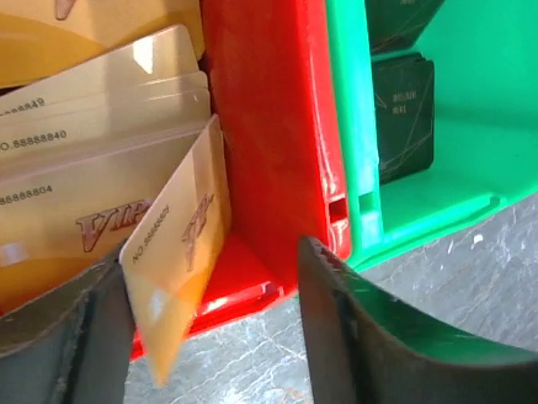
After a 2 cm push forward along its pointing axis, is the end effector still shy of the red bin at (266, 74)? (yes/no)
Yes.
In this wrist-cam shot, is the gold credit card at (179, 245) right of the fingers? (yes/no)
No.
How far forward is the green bin at (537, 74), measured from the fingertips along where the gripper points, in centimetres?
7.8 cm.
Depth estimate for the gold credit card at (179, 245), please. Use centimetres.
15.3 cm.
Quick one: lateral offset from the jaws to the green bin at (537, 74), in centimetres?
13.0 cm right.
